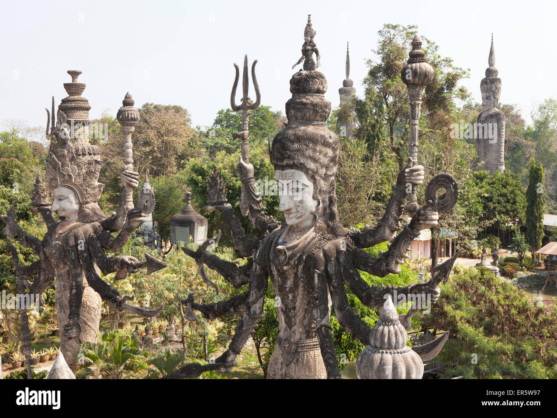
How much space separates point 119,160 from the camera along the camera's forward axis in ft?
105

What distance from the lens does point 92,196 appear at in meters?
9.33

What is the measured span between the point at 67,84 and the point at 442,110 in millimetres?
21497

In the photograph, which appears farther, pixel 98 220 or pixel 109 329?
pixel 109 329

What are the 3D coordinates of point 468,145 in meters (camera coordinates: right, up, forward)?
(10.52, 3.52, 31.00)

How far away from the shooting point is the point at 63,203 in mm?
9092

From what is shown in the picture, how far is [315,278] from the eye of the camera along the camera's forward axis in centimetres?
652

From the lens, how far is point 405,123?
28440mm

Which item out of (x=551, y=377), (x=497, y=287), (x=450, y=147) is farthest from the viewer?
(x=450, y=147)

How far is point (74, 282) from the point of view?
916cm

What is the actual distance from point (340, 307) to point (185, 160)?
99.2 ft

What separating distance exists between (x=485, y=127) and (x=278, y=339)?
4142cm

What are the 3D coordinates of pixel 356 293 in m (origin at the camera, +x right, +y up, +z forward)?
(0.92, -0.99, 6.58)

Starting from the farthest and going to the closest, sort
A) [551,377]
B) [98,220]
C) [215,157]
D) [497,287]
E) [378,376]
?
[215,157], [497,287], [551,377], [98,220], [378,376]

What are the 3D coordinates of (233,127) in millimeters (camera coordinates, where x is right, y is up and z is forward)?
(-3887, 7000, 48373)

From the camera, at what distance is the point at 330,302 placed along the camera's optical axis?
687 centimetres

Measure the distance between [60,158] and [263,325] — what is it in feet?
18.9

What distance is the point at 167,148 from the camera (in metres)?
36.9

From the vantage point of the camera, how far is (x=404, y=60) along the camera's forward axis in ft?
93.6

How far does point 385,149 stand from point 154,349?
17658mm

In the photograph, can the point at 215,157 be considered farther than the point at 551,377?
Yes

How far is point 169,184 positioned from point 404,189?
24.3m

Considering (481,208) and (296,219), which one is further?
(481,208)
